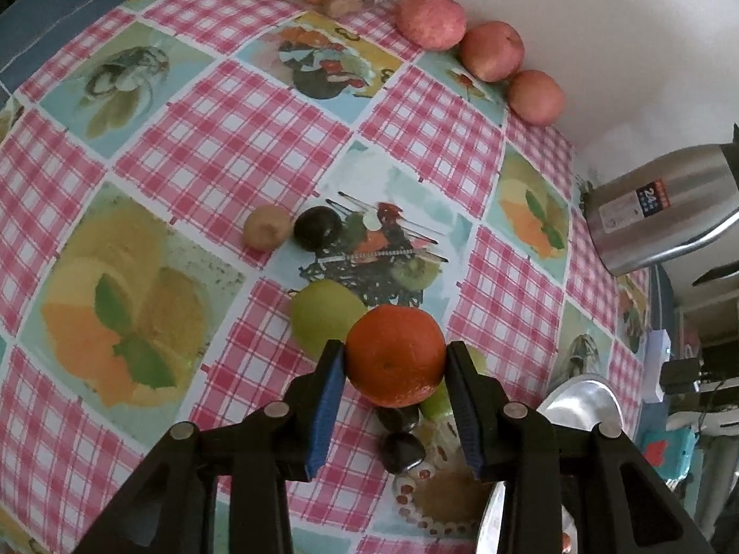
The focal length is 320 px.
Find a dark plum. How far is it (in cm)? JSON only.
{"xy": [317, 227], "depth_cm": 17.5}
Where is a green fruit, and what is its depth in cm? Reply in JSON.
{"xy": [322, 314], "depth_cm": 15.0}
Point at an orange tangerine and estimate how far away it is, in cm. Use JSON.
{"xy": [395, 355], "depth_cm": 10.7}
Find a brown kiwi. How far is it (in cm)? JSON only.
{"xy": [265, 227], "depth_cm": 16.2}
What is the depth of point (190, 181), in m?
0.165
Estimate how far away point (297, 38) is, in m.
0.227
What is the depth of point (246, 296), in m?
0.167
